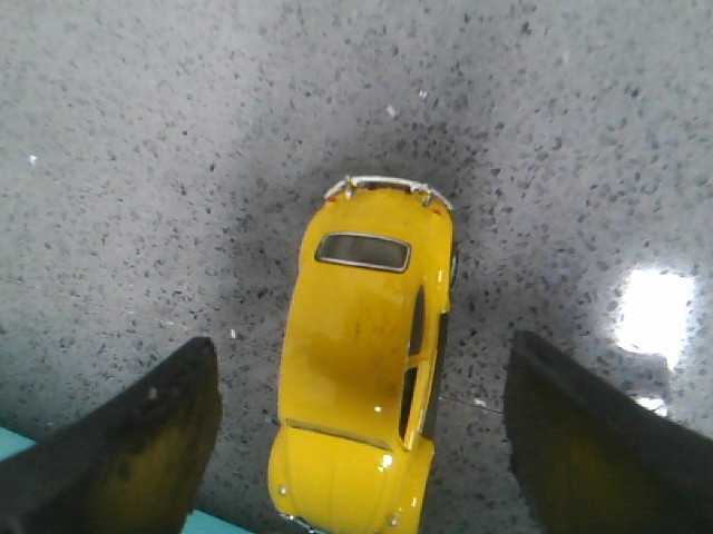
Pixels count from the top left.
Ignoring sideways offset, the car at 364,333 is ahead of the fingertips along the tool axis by 0.9 in.
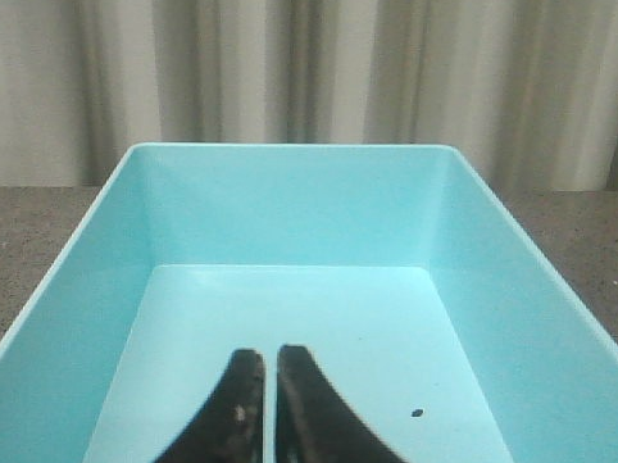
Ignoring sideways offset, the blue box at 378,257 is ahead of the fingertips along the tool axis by 14.2 in.
